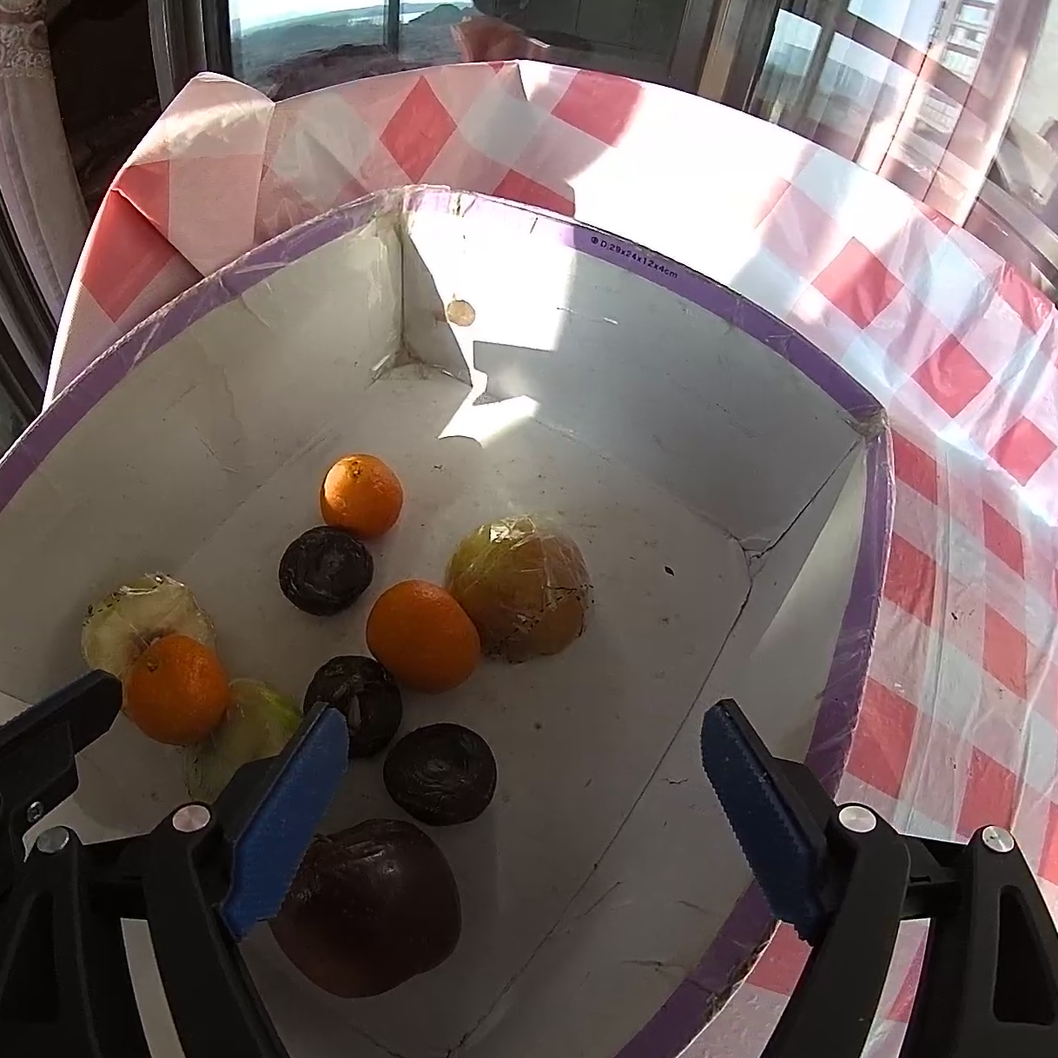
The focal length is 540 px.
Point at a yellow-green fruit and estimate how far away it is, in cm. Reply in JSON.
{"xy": [519, 577], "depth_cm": 21.3}
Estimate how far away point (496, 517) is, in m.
0.264
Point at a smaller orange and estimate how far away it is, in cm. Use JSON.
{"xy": [423, 636], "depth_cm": 19.5}
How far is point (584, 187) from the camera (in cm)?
30.9
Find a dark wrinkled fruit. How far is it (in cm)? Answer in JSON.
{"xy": [370, 914], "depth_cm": 13.1}
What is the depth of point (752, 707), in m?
0.171
